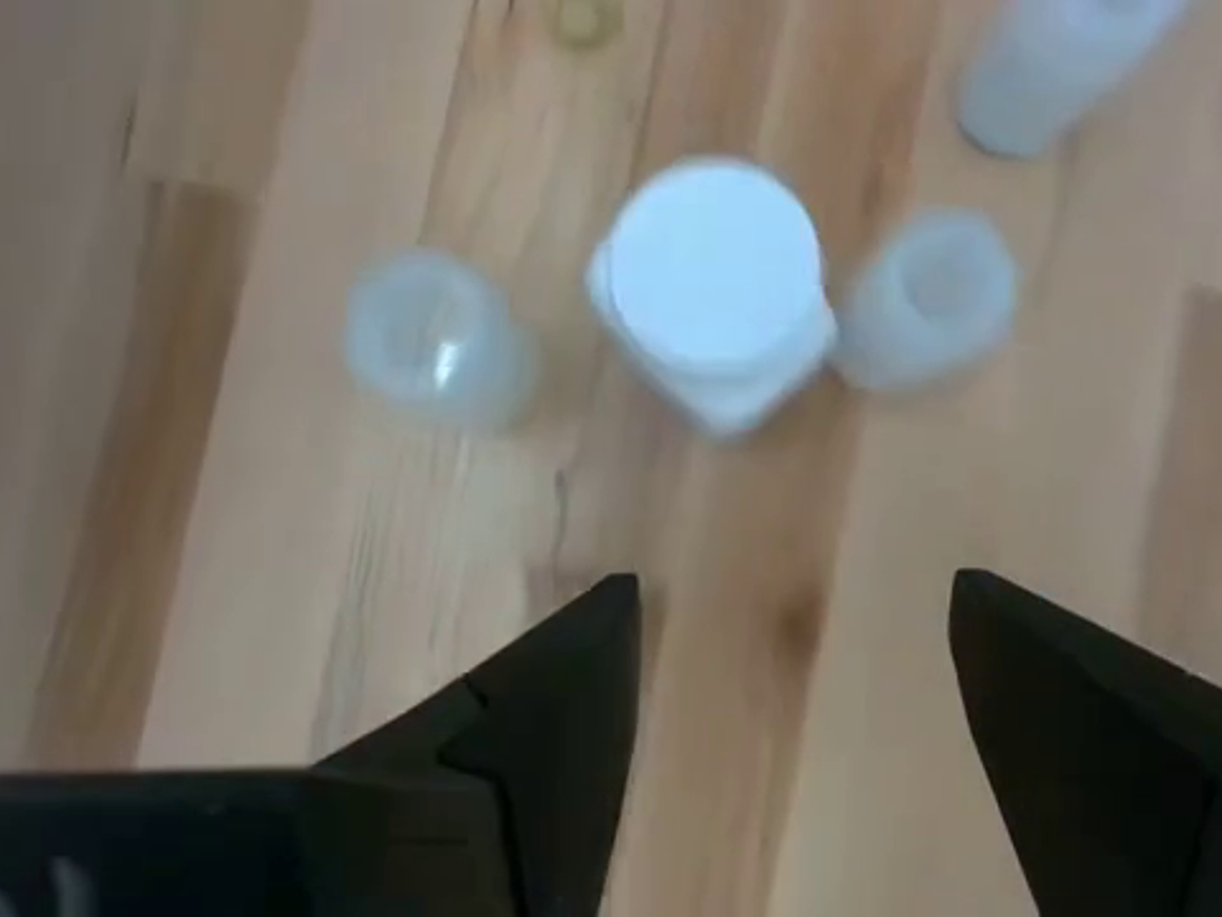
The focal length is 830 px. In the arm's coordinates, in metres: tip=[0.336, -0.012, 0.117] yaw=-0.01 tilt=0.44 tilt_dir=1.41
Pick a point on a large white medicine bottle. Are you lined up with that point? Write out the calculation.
Large white medicine bottle: at (711, 289)
Spot straight below the gripper: (729, 574)
Error right in the image ≈ -0.009 m
Error up in the image ≈ 0.056 m
Image right, in the arm's axes = (cos(yaw), sin(yaw)) = (cos(-0.01), sin(-0.01)) = (1.000, -0.010)
Image up, in the arm's axes = (-sin(yaw), cos(yaw)) = (0.010, 1.000)
Move = error right · image right + error up · image up = -0.009 · (1.000, -0.010) + 0.056 · (0.010, 1.000) = (-0.008, 0.056) m
Goal = tip + move = (0.336, -0.012) + (-0.008, 0.056) = (0.328, 0.044) m
Length of the move = √((-0.008)² + 0.056²) = 0.057 m
Lined up (within 0.02 m)? 0.057 ≥ 0.02, so no
